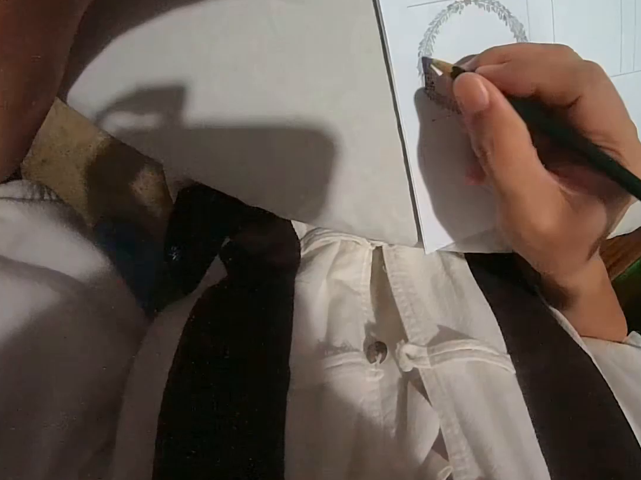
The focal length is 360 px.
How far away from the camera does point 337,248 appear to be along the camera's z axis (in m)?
0.258

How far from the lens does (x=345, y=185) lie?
17.6cm

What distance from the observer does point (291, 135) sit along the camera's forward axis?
0.157 metres

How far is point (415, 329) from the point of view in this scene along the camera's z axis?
0.656ft

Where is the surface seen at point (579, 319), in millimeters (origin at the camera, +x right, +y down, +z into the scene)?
(198, 71, 228)

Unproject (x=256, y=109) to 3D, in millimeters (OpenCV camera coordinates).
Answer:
(-29, -54, 146)

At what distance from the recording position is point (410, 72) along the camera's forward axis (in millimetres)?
142

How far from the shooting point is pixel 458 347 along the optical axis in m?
0.179

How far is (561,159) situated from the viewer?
115mm

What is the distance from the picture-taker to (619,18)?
0.121 m

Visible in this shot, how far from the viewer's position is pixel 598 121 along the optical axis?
9.2cm

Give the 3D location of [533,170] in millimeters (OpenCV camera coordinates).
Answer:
(81, -25, 120)

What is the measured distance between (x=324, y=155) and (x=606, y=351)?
254mm
